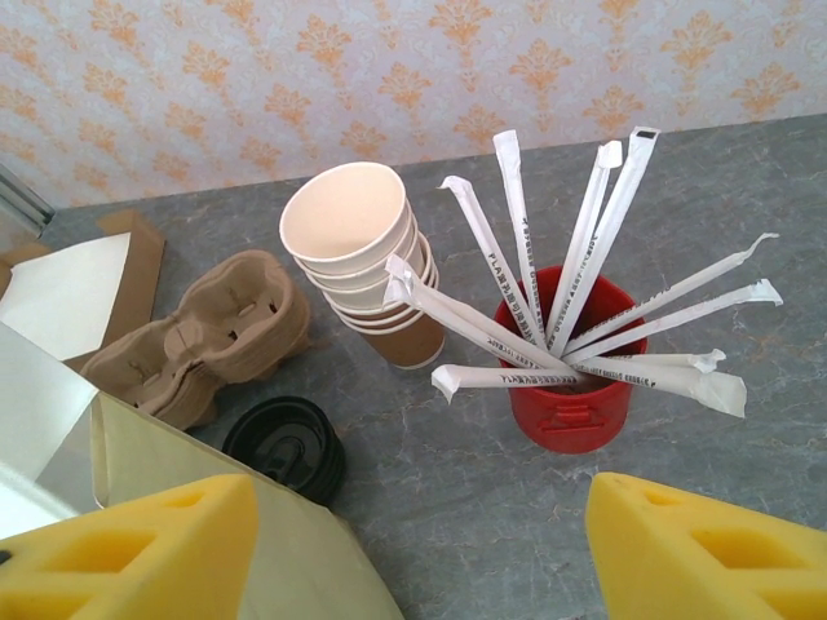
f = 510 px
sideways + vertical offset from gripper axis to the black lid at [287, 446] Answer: left 106 millimeters, then down 208 millimeters
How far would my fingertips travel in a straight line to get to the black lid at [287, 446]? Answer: 340 millimeters
